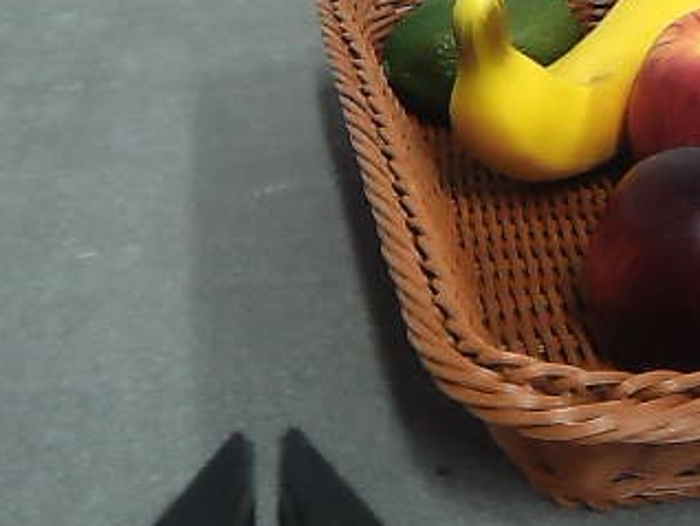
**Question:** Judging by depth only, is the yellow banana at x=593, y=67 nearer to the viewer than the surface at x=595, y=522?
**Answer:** Nope.

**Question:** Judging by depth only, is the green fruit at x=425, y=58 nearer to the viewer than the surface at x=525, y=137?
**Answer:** Nope.

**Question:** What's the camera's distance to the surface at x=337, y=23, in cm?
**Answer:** 39.1 cm.

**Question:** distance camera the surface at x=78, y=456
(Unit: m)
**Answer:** 0.284 m.

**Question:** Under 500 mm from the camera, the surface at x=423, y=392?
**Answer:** Yep.

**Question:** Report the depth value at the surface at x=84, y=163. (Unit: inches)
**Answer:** 16.6 in.

